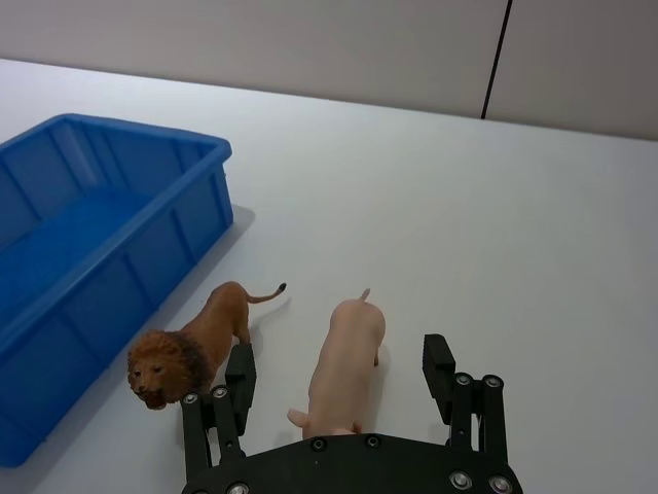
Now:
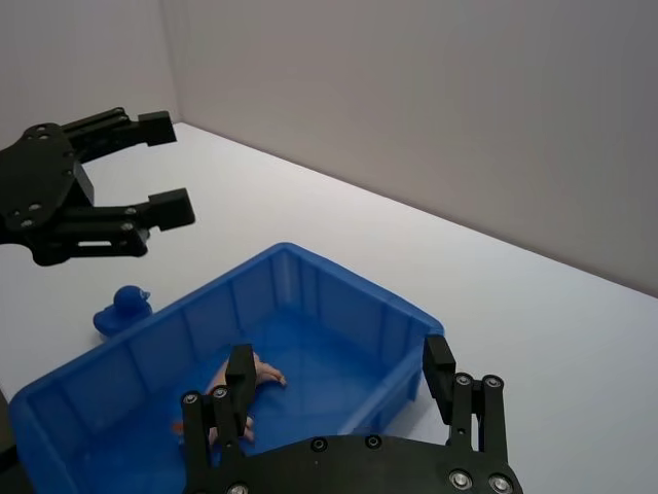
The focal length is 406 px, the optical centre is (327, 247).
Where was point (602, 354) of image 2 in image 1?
[394, 155]
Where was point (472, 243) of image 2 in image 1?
[282, 101]
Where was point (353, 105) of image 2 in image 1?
out of view
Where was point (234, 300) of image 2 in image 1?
[15, 180]
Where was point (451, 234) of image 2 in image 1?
[263, 98]
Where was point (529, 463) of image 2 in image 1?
[333, 242]
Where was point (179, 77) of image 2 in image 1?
out of view
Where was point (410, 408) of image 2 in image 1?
[226, 233]
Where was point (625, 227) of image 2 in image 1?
[400, 49]
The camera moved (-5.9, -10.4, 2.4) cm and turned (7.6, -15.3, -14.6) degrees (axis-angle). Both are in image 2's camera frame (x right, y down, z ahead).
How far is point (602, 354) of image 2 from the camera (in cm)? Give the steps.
In image 1: (394, 155)
Lens distortion: small
Without the rotation = (394, 155) rotated by (-7.6, 15.3, 14.6) degrees = (526, 240)
Shift in y = 240 - 354 = -114 px
Pixels from centre = 240 - 247 = -7 px
Depth = (focal length · move down - pixels from centre · move ahead) / shift = (406 · (-10.4) - (-7) · 2.4) / (-114) = (-4222.4 - (-16.8)) / (-114) = -4205.6 / (-114) = 36.9 cm
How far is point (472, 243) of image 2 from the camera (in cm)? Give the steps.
In image 1: (282, 101)
Lens distortion: small
Without the rotation = (282, 101) rotated by (-7.6, 15.3, 14.6) degrees = (421, 164)
Shift in y = 164 - 243 = -79 px
Pixels from centre = 164 - 247 = -83 px
Depth = (focal length · move down - pixels from centre · move ahead) / shift = (406 · (-10.4) - (-83) · 2.4) / (-79) = (-4222.4 - (-199.2)) / (-79) = -4023.2 / (-79) = 50.9 cm
